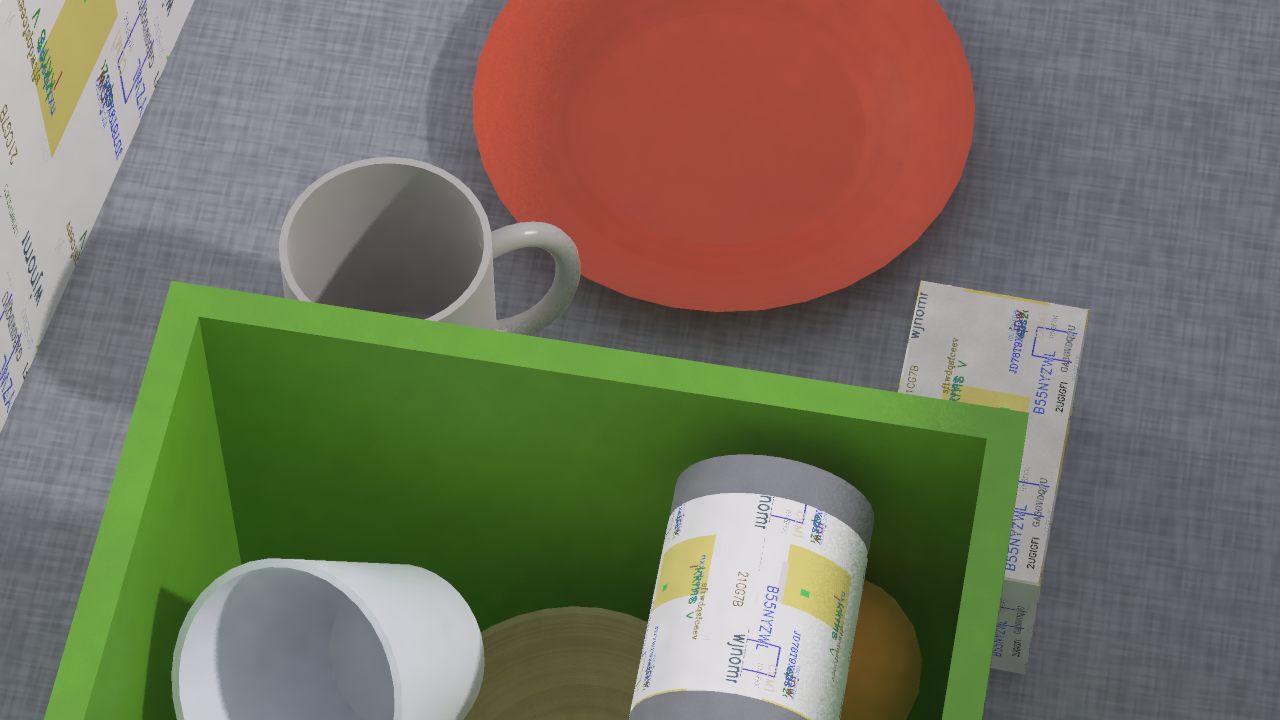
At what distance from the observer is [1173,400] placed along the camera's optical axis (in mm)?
1650

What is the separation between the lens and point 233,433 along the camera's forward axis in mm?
1475

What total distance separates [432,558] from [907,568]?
183mm

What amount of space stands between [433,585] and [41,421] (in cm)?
27.5

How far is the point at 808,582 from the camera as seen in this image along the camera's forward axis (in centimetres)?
137.0

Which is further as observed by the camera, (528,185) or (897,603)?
(528,185)

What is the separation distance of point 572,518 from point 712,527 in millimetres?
114

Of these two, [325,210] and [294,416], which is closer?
[294,416]

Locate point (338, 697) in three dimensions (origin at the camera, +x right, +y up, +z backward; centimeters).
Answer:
(-10.8, -12.1, -146.7)

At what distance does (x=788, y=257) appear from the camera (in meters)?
1.676

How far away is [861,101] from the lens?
67.88 inches

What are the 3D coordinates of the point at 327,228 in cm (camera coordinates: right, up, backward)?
(-12.2, 5.1, -159.9)

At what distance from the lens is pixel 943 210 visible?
170.0 centimetres

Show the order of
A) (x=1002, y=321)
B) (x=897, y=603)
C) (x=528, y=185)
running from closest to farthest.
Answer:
(x=897, y=603), (x=1002, y=321), (x=528, y=185)

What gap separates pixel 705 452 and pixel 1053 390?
0.648 feet

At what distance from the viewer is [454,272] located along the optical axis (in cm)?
162.9

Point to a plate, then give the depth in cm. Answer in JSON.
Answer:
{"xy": [725, 138], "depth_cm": 171.4}

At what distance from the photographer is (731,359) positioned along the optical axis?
1.661 m
